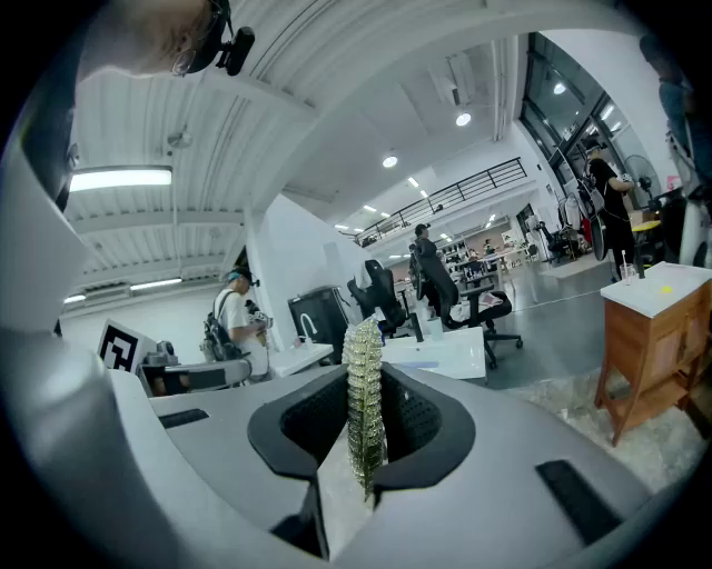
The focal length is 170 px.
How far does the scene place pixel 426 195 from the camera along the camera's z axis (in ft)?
18.16

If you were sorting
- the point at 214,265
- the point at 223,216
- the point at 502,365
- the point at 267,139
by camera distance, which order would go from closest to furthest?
the point at 502,365 → the point at 267,139 → the point at 223,216 → the point at 214,265

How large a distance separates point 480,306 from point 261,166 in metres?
2.60

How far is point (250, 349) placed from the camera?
1.14 m

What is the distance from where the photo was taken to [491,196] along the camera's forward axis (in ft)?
13.69

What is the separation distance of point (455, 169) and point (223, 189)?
634.2cm

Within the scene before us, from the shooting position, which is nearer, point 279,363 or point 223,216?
point 279,363

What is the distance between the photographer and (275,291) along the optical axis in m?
2.01

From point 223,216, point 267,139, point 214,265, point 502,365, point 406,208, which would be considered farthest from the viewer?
point 406,208

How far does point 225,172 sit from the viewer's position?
4.504 feet

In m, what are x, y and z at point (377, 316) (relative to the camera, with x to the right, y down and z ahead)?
(0.138, 0.359, 1.800)

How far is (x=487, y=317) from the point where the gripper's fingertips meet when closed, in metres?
1.28

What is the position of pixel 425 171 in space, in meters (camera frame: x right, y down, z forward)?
(2.172, -4.020, 5.205)

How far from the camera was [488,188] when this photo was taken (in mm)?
4166

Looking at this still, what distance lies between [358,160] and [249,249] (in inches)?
173.67

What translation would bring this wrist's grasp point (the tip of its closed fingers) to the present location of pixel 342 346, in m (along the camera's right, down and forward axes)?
(-0.273, 0.717, 1.860)

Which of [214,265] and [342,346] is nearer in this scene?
[342,346]

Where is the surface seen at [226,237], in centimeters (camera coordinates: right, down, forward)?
(-261.9, -87.0, 258.8)

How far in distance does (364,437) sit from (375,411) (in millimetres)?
18

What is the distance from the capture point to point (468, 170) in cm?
442.1

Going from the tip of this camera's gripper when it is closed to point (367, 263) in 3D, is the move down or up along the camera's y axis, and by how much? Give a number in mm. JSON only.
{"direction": "up", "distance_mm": 253}

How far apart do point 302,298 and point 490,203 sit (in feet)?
19.27

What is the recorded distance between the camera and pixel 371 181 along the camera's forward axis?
224.84 inches

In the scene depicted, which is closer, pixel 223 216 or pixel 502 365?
pixel 502 365

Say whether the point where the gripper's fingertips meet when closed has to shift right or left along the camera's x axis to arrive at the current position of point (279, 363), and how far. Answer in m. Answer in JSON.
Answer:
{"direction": "left", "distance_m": 0.695}

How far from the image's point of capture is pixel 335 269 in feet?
10.01

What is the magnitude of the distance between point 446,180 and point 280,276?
5.99 m
